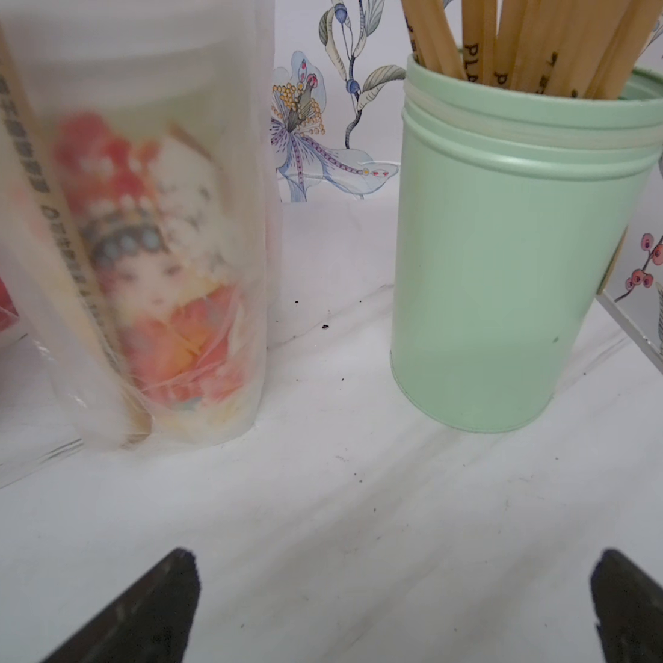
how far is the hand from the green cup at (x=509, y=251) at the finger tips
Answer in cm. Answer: 12.1
